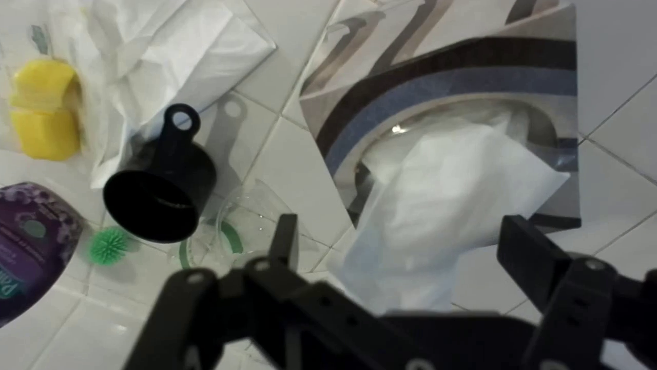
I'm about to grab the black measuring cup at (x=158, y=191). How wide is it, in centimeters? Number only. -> 6.8
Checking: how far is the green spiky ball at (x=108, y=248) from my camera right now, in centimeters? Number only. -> 39.0
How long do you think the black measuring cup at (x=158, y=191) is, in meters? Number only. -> 0.095
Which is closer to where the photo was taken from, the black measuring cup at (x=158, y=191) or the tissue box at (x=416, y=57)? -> tissue box
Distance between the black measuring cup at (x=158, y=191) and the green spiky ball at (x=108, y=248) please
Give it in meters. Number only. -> 0.096
